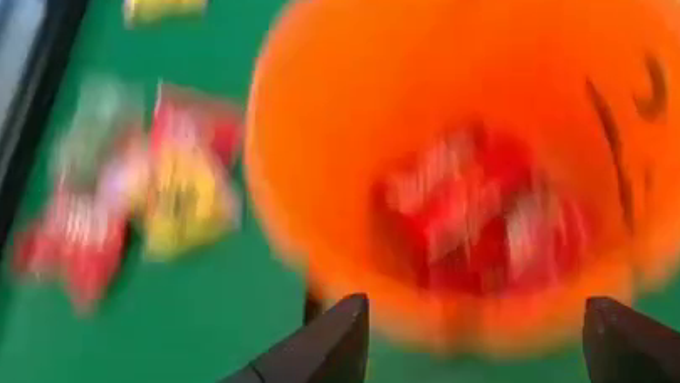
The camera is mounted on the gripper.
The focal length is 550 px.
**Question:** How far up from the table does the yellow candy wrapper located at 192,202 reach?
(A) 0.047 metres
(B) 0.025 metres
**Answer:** (B)

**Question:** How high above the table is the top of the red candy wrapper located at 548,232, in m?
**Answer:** 0.019 metres.

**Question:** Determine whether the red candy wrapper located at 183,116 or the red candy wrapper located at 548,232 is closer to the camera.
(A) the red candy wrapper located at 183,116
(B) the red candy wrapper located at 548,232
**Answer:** (B)

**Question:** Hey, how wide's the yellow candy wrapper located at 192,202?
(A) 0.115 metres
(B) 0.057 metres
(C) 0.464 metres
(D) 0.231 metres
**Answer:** (B)

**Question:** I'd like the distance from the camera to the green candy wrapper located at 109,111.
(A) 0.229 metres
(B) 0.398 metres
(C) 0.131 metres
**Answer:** (B)

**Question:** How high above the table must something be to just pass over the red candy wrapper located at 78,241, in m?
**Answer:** 0.016 metres.

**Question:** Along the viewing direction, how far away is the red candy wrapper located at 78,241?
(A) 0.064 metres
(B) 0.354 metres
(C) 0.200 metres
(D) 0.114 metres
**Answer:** (B)

